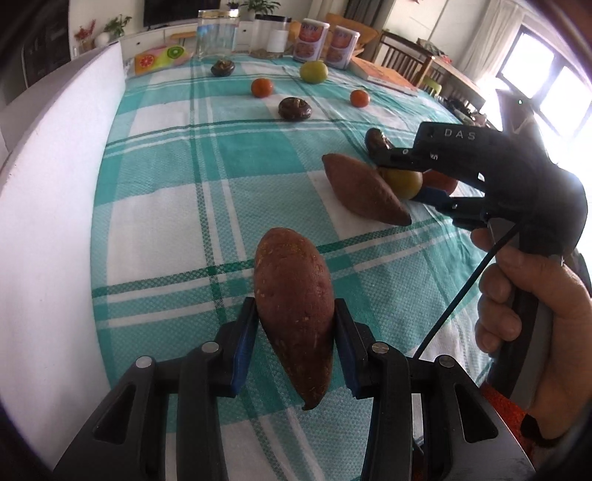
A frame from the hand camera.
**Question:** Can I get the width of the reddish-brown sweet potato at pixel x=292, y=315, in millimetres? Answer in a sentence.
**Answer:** For the reddish-brown sweet potato at pixel x=292, y=315, the width is 35 mm.

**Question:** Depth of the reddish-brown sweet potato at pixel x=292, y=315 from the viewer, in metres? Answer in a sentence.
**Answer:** In camera coordinates, the reddish-brown sweet potato at pixel x=292, y=315 has a depth of 0.099 m.

